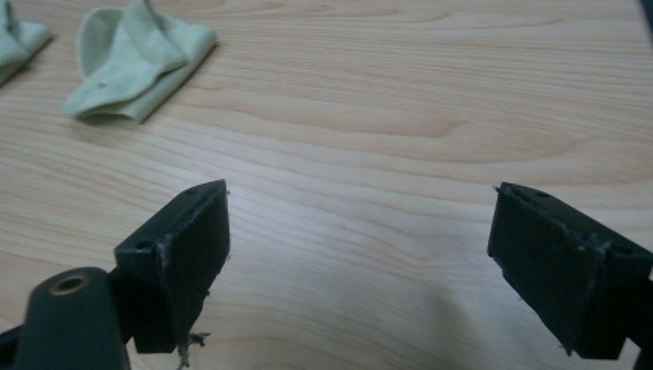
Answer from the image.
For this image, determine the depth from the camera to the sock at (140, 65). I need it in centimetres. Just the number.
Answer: 20.0
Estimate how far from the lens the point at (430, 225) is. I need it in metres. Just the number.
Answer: 0.135
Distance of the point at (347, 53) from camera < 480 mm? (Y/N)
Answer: Y
